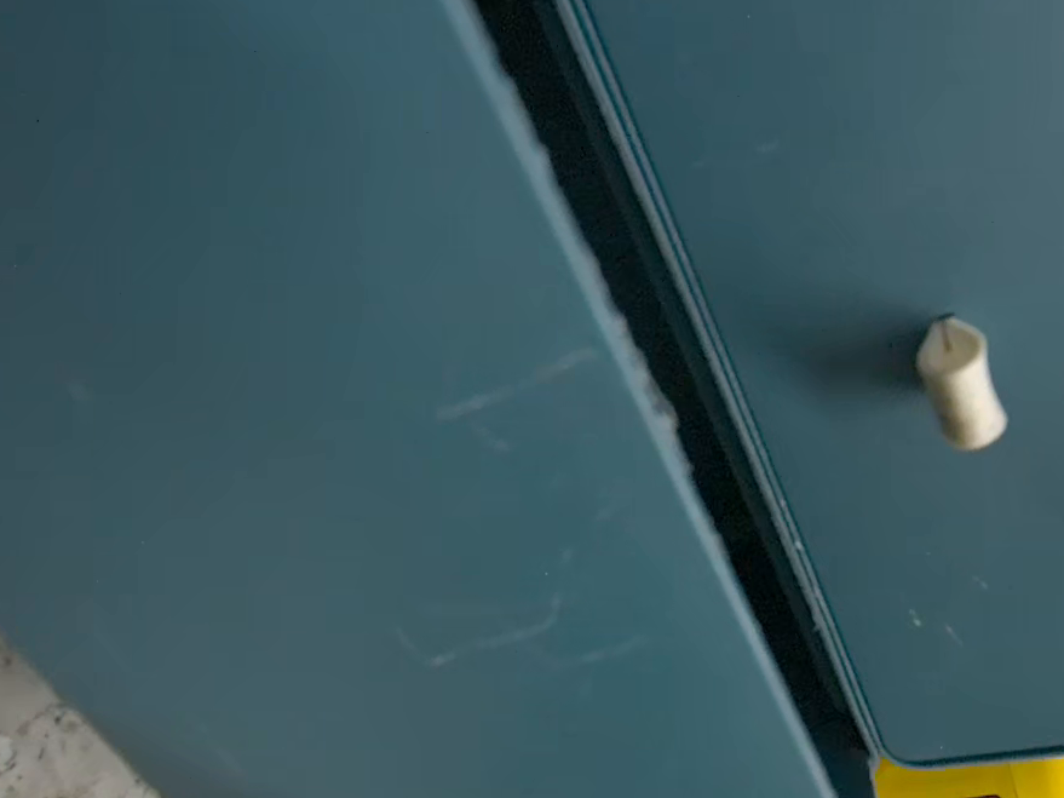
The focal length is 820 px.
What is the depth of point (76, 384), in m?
0.07
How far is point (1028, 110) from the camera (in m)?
0.11
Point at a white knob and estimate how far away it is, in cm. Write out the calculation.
Location: (962, 385)
Endpoints: (943, 319), (976, 449)
Apparent size = sqrt((976 - 943)^2 + (449 - 319)^2) = 134 px
Real size: about 2.0 cm
Distance = focal length * real size / apparent size = 820 * 2.0 / 134 = 12.2 cm
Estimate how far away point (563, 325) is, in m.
0.06
